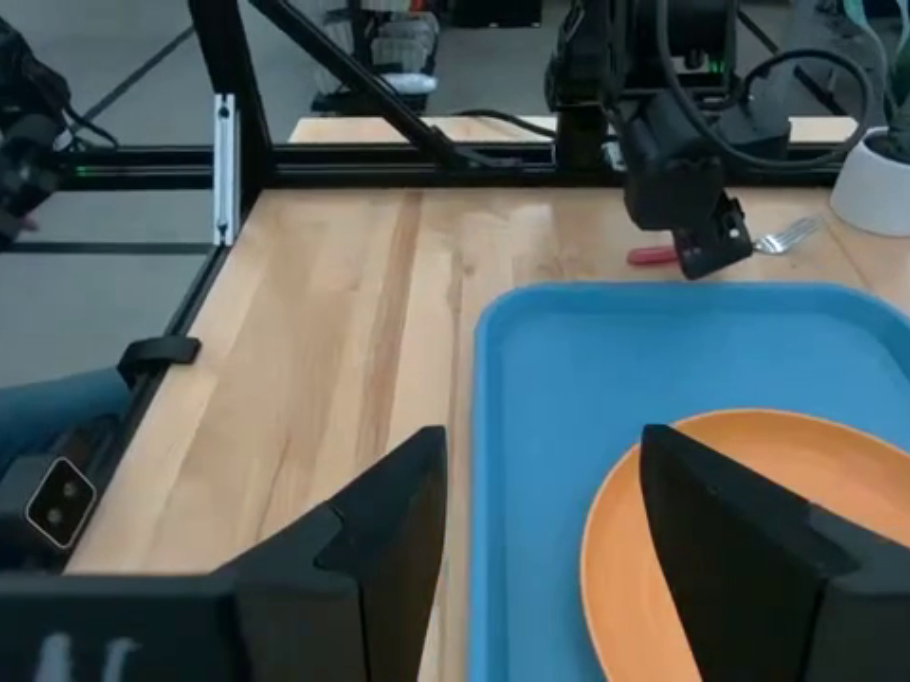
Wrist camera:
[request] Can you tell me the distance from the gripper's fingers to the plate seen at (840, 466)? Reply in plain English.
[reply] My estimate: 35.3 cm.
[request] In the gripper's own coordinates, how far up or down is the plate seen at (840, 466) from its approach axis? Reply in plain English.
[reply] Go 15.1 cm down.
